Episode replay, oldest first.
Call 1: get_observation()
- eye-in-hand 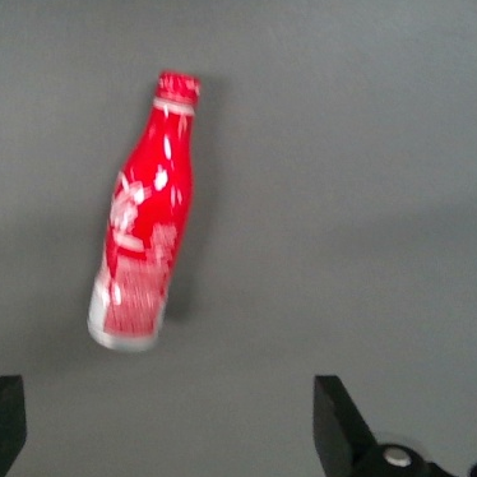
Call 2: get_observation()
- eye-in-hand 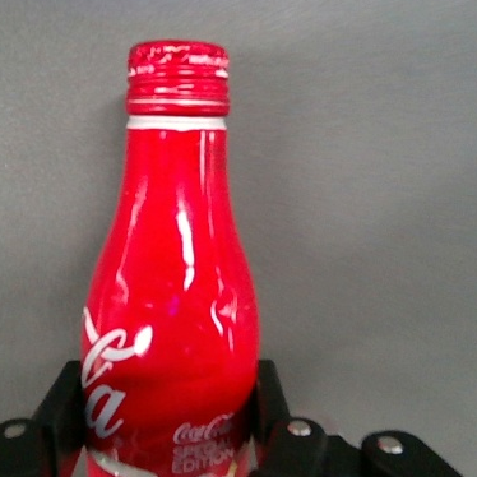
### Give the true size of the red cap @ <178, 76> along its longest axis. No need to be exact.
26 mm.

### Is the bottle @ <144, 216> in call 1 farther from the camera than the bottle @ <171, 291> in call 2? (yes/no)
Yes.

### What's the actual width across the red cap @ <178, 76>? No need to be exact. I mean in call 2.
18 mm.

